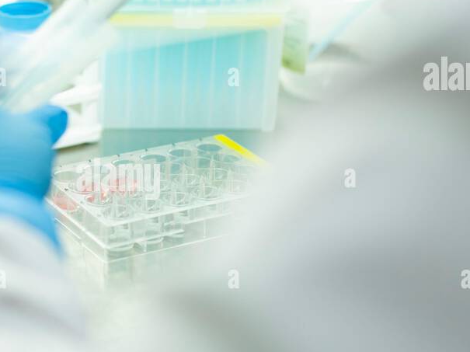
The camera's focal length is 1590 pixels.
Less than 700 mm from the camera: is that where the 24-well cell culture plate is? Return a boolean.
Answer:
False
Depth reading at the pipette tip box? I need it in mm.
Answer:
1032
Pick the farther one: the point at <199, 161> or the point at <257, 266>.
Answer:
point at <199, 161>
